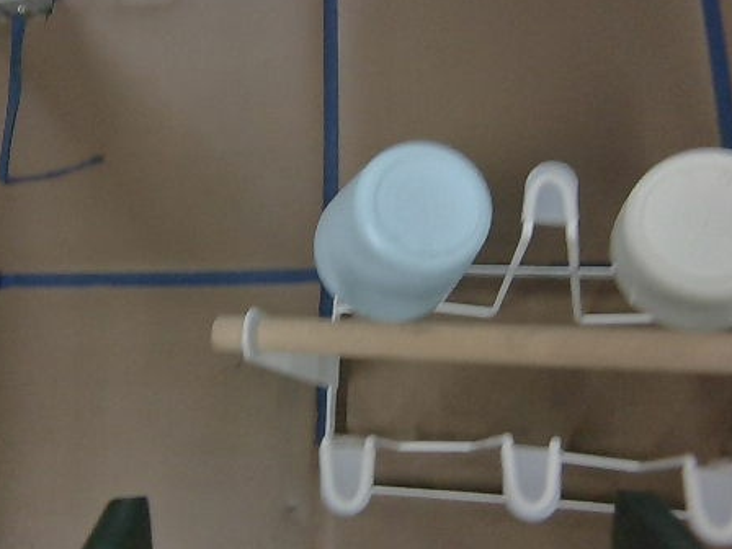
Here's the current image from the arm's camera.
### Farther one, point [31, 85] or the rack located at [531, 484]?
Point [31, 85]

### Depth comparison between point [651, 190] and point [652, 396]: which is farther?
Point [652, 396]

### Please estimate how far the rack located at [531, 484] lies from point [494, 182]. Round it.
23 cm

